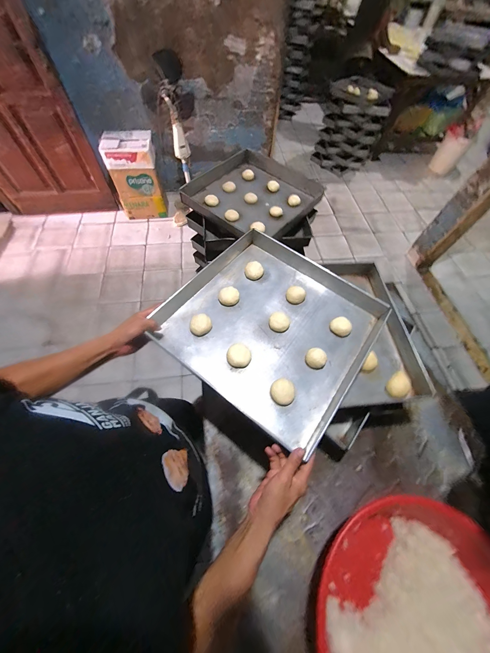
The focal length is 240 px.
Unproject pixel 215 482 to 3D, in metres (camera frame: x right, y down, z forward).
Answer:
(-0.079, 0.415, 0.626)

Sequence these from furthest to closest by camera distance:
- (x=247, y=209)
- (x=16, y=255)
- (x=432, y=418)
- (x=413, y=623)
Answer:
(x=16, y=255)
(x=247, y=209)
(x=432, y=418)
(x=413, y=623)

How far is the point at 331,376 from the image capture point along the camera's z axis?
1.870 ft

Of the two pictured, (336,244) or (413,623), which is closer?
(413,623)

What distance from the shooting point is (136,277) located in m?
1.931

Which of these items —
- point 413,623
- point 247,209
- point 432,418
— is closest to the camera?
point 413,623

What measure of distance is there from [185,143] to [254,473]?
223.0cm

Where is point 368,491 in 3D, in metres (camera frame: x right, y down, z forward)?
(0.325, 0.437, 0.623)

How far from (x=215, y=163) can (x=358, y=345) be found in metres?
2.126

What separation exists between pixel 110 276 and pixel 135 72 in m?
1.395

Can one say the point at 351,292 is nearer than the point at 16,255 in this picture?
Yes

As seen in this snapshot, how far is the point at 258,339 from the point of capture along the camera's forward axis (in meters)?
0.627

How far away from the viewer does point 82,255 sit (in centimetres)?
197.0

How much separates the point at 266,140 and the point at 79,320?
6.970 feet

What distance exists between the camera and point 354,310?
675 mm

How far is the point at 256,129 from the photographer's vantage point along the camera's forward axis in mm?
1952

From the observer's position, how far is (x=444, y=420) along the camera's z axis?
0.722 meters

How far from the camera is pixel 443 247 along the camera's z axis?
191.3cm

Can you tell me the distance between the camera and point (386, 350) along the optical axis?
2.379 ft

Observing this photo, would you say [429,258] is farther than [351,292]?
Yes

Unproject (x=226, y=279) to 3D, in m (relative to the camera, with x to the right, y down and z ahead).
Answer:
(-0.055, -0.142, 0.705)

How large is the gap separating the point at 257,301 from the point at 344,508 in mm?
583

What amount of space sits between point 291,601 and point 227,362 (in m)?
0.560
